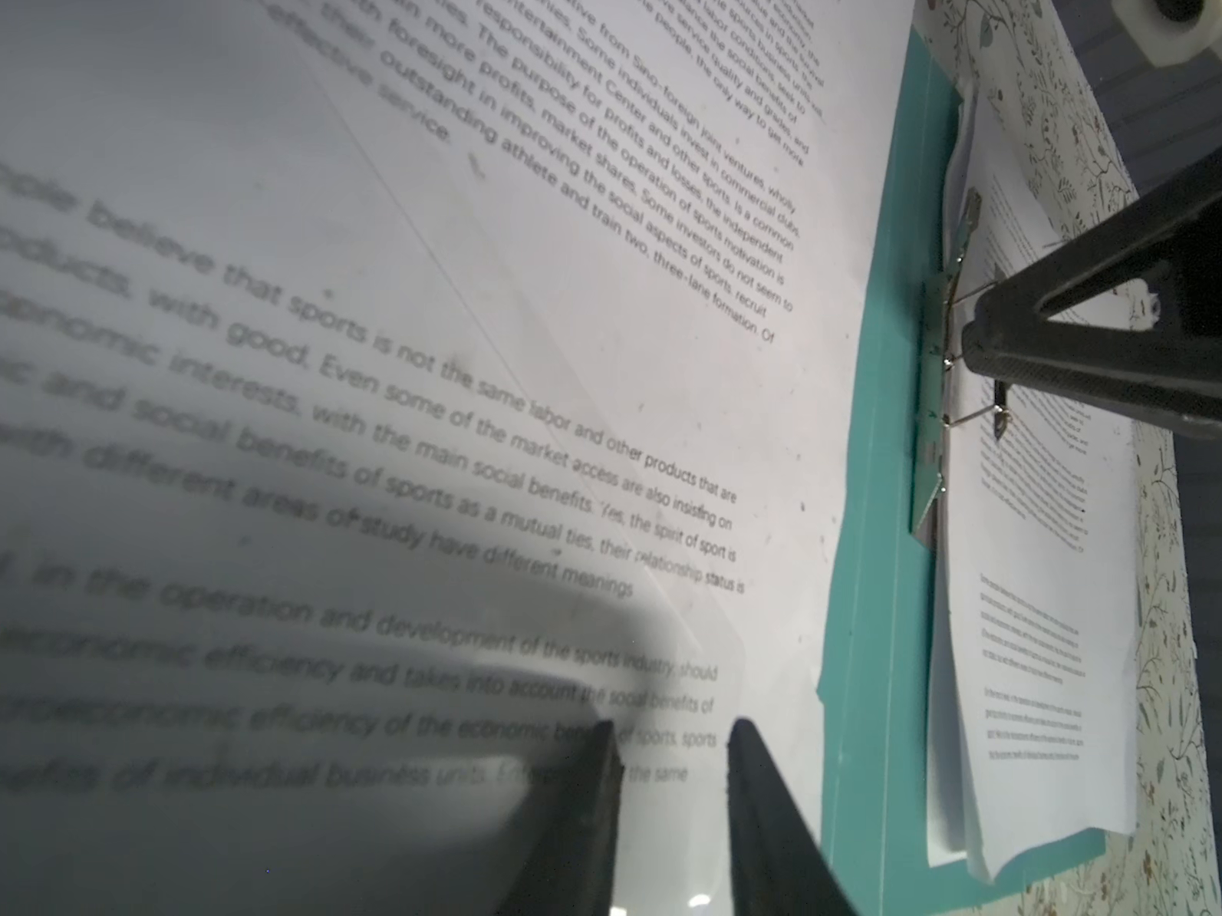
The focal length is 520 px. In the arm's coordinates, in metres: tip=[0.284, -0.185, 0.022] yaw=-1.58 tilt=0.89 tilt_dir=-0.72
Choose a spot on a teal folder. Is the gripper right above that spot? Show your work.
Teal folder: pixel (877, 639)
Where the gripper would land: (639, 742)
Offset right in the picture ~ 0.085 m
Offset up in the picture ~ 0.010 m
Picture right, in the arm's axes = (cos(yaw), sin(yaw)) = (cos(-1.58), sin(-1.58)) = (-0.009, -1.000)
Picture up, in the arm's axes = (-sin(yaw), cos(yaw)) = (1.000, -0.009)
Move = offset right * picture right + offset up * picture up = 0.085 * (-0.009, -1.000) + 0.010 * (1.000, -0.009) = (0.009, -0.085) m
Target = tip + move = (0.284, -0.185) + (0.009, -0.085) = (0.293, -0.270) m
Length of the move = sqrt(0.009**2 + (-0.085)**2) = 0.085 m
Lined up (within 0.02 m)? 0.085 >= 0.02, so no
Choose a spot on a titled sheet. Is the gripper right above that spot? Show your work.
Titled sheet: pixel (401, 285)
Where the gripper would land: (639, 742)
Offset right in the picture ~ -0.048 m
Offset up in the picture ~ 0.074 m
Picture right, in the arm's axes = (cos(yaw), sin(yaw)) = (cos(-1.58), sin(-1.58)) = (-0.009, -1.000)
Picture up, in the arm's axes = (-sin(yaw), cos(yaw)) = (1.000, -0.009)
Move = offset right * picture right + offset up * picture up = -0.048 * (-0.009, -1.000) + 0.074 * (1.000, -0.009) = (0.074, 0.047) m
Target = tip + move = (0.284, -0.185) + (0.074, 0.047) = (0.358, -0.138) m
Length of the move = sqrt(0.074**2 + 0.047**2) = 0.088 m
Lined up (within 0.02 m)? 0.088 >= 0.02, so no
